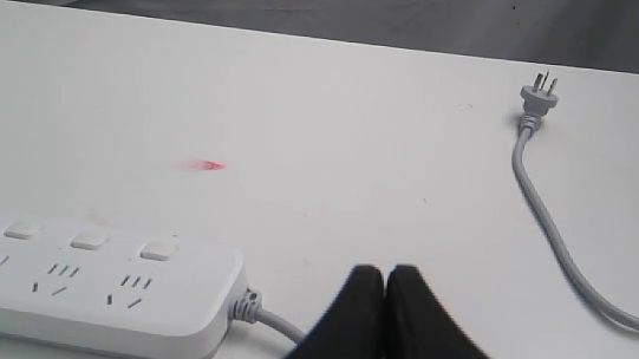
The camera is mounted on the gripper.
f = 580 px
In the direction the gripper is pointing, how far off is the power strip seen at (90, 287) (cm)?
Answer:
Roughly 16.4 cm.
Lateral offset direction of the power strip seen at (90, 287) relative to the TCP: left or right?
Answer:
Left.
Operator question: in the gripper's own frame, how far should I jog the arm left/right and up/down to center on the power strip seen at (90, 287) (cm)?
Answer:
14.7 cm left / 8.7 cm down.
